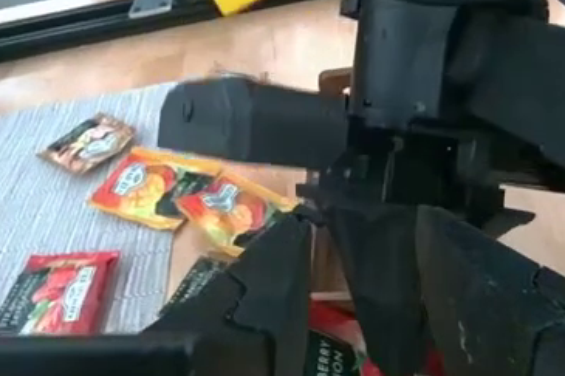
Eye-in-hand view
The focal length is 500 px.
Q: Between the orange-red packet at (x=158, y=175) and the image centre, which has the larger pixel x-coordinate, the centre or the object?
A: The centre.
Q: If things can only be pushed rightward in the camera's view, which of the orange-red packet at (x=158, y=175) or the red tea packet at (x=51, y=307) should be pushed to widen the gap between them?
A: The orange-red packet.
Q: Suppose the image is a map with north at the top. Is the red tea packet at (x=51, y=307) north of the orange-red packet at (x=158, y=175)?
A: No.
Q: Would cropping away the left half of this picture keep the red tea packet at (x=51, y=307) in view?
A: No.
